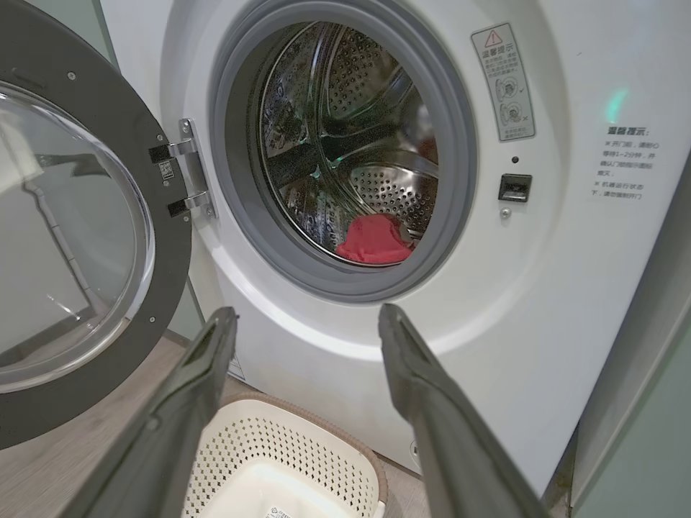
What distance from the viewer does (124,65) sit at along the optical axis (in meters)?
0.428

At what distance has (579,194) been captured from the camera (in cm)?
26.5

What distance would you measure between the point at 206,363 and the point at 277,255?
42.2 centimetres

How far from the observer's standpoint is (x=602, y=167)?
0.822ft

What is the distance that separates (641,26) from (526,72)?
65 mm

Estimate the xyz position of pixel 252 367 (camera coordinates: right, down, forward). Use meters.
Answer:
(-0.179, 0.210, 0.657)

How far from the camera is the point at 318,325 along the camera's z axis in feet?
1.690

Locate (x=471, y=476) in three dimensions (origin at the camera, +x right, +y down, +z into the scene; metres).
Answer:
(0.021, 0.037, 0.060)

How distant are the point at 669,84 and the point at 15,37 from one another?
1.696ft

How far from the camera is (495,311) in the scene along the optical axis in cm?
35.1

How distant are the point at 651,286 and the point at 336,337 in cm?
34.0

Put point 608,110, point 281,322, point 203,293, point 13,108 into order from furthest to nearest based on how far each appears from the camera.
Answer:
point 203,293 > point 281,322 > point 13,108 > point 608,110

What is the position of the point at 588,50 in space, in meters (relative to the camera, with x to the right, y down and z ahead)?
(0.148, -0.127, 0.224)

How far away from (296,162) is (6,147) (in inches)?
17.68

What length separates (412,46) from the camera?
0.281 m

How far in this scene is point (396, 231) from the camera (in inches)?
21.27

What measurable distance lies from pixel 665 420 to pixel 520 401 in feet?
0.376

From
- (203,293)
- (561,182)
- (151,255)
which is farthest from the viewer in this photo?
(203,293)

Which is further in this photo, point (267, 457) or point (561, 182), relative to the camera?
point (267, 457)

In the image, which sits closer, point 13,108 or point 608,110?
point 608,110

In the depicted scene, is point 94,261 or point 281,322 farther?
point 281,322

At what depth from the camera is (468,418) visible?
0.231 ft

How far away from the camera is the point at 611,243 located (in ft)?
0.890
